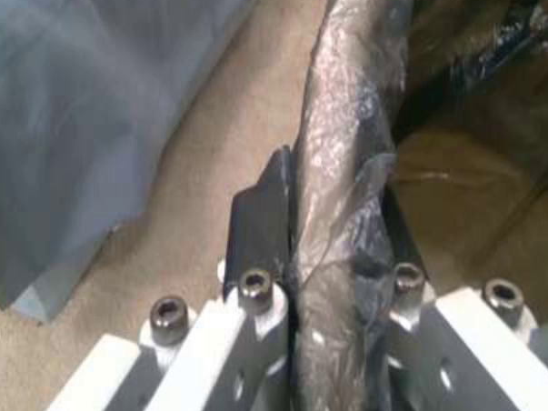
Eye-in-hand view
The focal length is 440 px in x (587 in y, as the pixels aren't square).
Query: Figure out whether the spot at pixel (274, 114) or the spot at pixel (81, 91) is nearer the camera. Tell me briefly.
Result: The spot at pixel (81, 91).
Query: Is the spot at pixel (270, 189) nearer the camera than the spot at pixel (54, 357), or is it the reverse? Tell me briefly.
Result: The spot at pixel (270, 189) is closer.
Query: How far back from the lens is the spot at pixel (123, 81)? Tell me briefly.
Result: It's about 377mm away.
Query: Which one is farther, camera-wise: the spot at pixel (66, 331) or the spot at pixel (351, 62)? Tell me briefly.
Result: The spot at pixel (66, 331) is farther.
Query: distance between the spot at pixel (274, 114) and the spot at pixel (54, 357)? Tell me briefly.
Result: Roughly 386mm.
